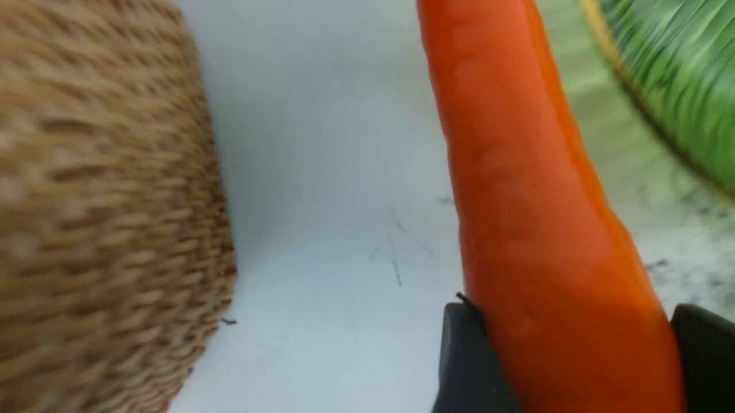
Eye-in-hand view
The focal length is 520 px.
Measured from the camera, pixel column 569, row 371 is 9.6 cm away.
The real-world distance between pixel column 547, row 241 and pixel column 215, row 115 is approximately 10.8 cm.
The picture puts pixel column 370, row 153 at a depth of 16.1 cm.
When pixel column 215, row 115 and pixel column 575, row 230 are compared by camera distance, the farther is pixel column 215, row 115.
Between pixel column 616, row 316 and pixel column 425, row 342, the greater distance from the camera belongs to pixel column 425, row 342.
